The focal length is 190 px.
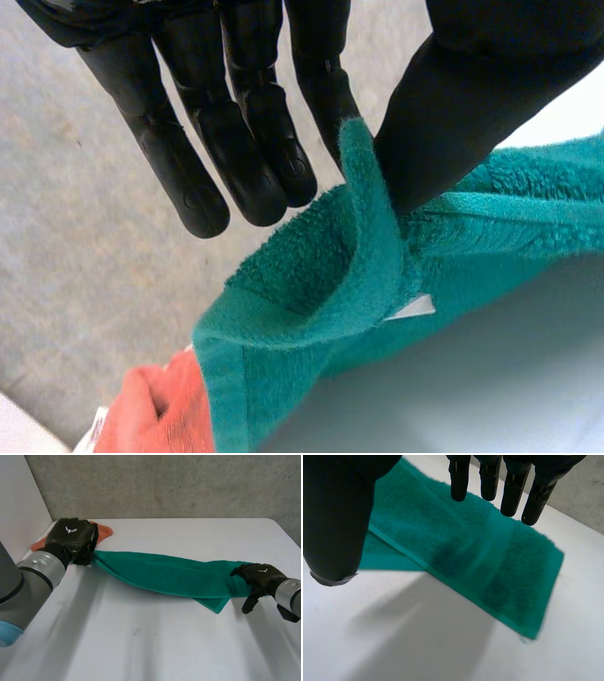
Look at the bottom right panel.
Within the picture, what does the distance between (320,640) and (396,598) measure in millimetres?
62

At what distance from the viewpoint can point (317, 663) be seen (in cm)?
12.1

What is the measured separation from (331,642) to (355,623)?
0.066 feet

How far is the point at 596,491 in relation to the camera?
0.517 m

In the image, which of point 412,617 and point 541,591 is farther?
point 541,591

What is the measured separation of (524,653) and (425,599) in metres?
0.106

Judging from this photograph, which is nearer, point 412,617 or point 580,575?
point 412,617

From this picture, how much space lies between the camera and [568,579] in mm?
287

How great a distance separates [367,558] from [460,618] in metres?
0.110

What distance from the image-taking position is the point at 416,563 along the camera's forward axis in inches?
7.99

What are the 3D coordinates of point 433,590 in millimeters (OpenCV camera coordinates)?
(-18, 25, 188)

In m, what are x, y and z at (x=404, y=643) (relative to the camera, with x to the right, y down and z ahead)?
(-0.037, 0.061, 0.145)

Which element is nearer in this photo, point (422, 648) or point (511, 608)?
point (422, 648)

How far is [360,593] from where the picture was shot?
162 millimetres

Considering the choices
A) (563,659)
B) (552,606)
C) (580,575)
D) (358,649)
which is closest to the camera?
(358,649)

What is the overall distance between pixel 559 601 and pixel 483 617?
122 millimetres

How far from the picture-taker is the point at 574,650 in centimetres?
19.1

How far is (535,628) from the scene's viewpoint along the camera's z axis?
0.196 m

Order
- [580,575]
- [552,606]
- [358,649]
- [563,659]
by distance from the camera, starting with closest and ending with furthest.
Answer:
[358,649] → [563,659] → [552,606] → [580,575]

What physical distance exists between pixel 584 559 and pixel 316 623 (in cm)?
43.0

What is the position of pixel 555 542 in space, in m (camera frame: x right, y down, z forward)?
(0.213, -0.051, 0.378)

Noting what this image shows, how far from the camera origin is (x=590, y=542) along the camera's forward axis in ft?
1.504

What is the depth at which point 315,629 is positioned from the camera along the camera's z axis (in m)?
0.134
